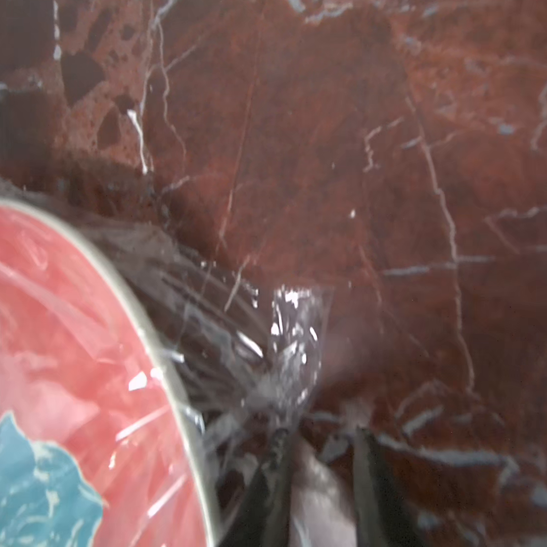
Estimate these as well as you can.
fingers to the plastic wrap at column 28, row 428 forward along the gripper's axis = 1.1 in.
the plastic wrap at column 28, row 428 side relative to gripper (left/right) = Left.
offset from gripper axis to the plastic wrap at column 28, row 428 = 4.7 in left, then 1.3 in down.
